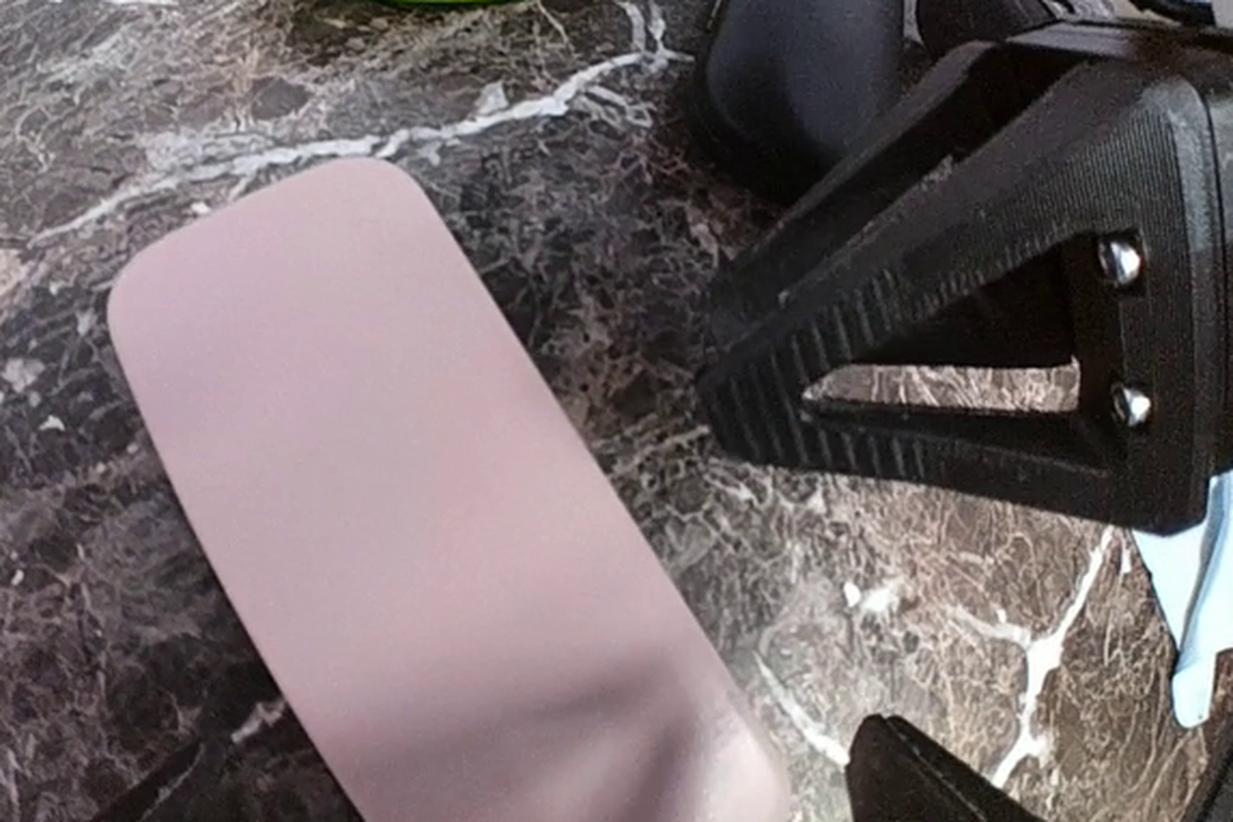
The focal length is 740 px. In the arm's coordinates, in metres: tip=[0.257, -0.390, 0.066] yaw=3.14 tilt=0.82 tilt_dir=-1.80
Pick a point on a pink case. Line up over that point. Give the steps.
Pink case: pixel (487, 655)
Where the gripper would land: (526, 756)
Error right in the picture: about -0.006 m
Error up in the picture: about 0.018 m
Picture right, in the arm's axes = (cos(yaw), sin(yaw)) = (cos(3.14), sin(3.14)) = (-1.000, 0.002)
Picture up, in the arm's axes = (-sin(yaw), cos(yaw)) = (-0.002, -1.000)
Move = error right * picture right + error up * picture up = -0.006 * (-1.000, 0.002) + 0.018 * (-0.002, -1.000) = (0.006, -0.018) m
Goal = tip + move = (0.257, -0.390) + (0.006, -0.018) = (0.263, -0.408) m
Distance to move = sqrt(0.006^2 + (-0.018)^2) = 0.019 m
Lined up before moving (within 0.02 m)? 0.019 < 0.02, so yes
